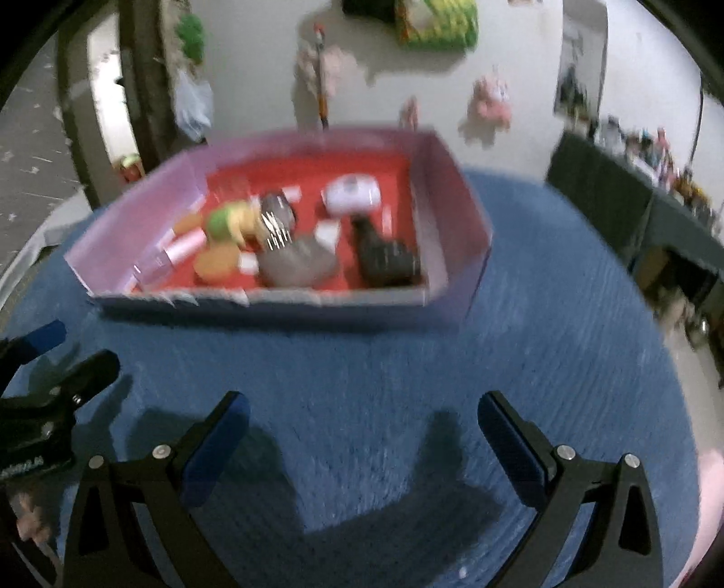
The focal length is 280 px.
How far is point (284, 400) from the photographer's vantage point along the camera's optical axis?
0.435 ft

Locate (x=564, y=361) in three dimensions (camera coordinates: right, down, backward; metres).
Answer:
(0.127, 0.030, -0.139)

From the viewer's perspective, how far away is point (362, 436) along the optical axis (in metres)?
0.120

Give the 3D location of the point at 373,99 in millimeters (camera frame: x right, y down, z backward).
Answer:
(50, -948, -961)

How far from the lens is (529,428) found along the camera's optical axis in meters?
0.075

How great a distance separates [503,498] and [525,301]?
0.433ft

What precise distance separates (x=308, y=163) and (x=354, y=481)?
0.992 ft

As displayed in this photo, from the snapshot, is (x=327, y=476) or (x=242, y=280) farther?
(x=242, y=280)

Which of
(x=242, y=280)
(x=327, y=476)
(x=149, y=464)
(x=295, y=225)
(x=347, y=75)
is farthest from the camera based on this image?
(x=347, y=75)

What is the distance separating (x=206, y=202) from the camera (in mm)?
285

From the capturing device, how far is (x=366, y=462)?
112 millimetres

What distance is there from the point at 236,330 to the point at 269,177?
0.215 metres

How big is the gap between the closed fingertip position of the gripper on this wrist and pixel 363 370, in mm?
16

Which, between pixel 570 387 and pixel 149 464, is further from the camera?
pixel 570 387

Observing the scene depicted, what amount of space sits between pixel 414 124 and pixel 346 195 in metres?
1.095

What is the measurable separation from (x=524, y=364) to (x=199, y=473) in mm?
164

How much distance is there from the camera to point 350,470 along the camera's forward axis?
0.110 metres

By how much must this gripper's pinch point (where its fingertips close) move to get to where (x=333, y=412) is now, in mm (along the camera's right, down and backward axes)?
(-15, 12, 1)

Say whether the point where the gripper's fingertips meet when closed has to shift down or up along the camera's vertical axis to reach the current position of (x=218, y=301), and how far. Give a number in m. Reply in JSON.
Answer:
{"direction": "up", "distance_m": 0.043}

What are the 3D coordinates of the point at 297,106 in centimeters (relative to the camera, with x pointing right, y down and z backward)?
(-30.1, -96.0, -99.4)

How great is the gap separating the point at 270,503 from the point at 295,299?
3.81 inches

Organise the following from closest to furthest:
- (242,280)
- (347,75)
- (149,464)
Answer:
(149,464) → (242,280) → (347,75)

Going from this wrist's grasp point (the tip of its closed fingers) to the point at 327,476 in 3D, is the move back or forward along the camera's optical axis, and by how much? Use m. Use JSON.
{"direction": "back", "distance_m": 0.021}

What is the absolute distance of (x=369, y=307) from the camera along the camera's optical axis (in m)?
0.132

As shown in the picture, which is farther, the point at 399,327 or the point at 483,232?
the point at 399,327

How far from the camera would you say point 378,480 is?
106 mm

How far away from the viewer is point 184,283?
0.622 ft
